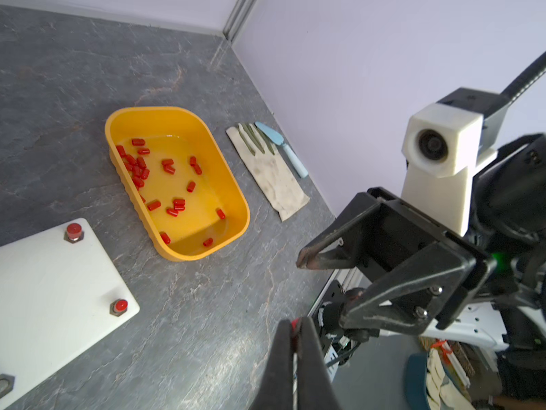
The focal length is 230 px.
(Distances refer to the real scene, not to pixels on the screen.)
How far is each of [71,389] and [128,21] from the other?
0.607 meters

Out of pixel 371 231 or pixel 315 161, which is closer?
pixel 371 231

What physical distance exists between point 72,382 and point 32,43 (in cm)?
46.0

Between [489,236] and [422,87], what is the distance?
0.470m

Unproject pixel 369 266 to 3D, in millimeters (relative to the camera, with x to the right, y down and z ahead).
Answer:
(77, 45, 178)

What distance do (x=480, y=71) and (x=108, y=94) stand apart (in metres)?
0.722

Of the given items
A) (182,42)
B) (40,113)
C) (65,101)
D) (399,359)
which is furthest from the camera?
(399,359)

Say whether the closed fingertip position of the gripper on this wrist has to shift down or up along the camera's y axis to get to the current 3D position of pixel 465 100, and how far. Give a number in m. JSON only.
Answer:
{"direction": "up", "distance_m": 0.099}

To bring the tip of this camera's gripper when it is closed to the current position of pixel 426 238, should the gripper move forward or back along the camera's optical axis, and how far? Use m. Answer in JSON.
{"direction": "forward", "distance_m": 0.042}

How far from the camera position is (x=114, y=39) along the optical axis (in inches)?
18.56

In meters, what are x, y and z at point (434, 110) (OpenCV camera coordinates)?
(0.083, -0.046, 0.111)

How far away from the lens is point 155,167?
425 mm

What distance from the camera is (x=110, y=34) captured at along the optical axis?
471mm

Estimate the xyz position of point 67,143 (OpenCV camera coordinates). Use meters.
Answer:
(-0.302, -0.085, 0.363)

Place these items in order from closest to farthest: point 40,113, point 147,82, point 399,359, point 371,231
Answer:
point 371,231
point 40,113
point 147,82
point 399,359

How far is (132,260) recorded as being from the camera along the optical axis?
1.172 ft

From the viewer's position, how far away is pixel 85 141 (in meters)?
0.378

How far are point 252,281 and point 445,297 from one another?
0.375 meters

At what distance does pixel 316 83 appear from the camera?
63.7cm

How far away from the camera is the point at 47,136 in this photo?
1.157 ft

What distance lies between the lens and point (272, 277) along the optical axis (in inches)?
19.35

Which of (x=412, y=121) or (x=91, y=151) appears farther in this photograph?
(x=91, y=151)

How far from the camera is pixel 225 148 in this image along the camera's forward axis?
1.773ft

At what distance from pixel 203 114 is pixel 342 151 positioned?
0.384 m

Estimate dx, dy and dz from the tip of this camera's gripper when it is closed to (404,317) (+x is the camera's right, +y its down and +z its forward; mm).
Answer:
(74, 15, 40)

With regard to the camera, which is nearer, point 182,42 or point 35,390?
point 35,390

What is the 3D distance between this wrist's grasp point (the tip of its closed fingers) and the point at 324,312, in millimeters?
466
